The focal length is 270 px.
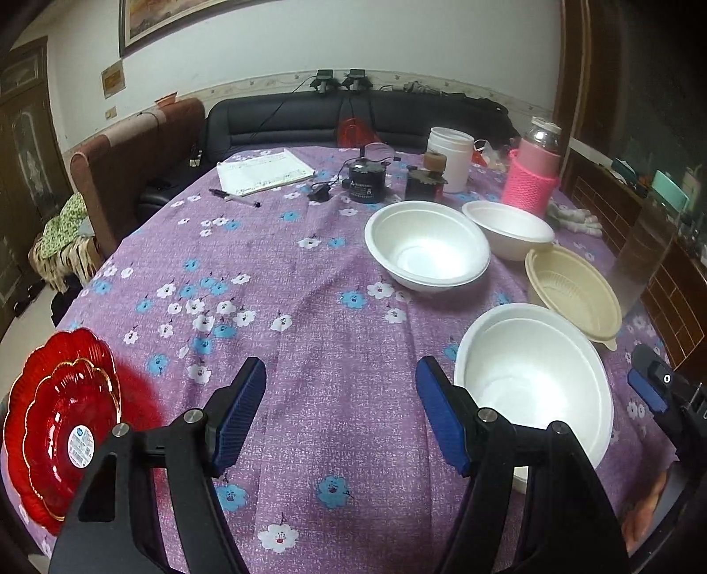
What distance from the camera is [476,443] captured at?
0.063 meters

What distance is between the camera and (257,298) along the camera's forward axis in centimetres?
26.2

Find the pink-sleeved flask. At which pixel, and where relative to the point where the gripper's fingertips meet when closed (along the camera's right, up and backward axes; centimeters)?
(535, 172), offset (27.6, 19.9, -15.4)

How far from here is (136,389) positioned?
182mm

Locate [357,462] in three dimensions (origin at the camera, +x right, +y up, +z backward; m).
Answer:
(0.012, -0.117, -0.157)

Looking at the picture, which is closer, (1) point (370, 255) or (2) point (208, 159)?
(1) point (370, 255)

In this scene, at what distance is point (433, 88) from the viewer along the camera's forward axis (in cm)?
119.7

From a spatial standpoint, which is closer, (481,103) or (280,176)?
(280,176)

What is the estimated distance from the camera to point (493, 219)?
344 millimetres

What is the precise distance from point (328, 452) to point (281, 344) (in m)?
0.100

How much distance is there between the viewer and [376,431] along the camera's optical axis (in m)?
0.173

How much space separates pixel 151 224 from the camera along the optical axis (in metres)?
0.368

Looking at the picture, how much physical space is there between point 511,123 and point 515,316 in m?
1.575

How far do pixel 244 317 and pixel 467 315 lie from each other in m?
0.215

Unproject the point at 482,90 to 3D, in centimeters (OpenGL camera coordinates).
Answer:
(85.6, 119.5, -113.8)

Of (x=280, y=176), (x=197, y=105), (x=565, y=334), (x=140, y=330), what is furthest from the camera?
(x=197, y=105)

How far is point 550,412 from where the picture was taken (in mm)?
160

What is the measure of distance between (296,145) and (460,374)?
141.6 centimetres
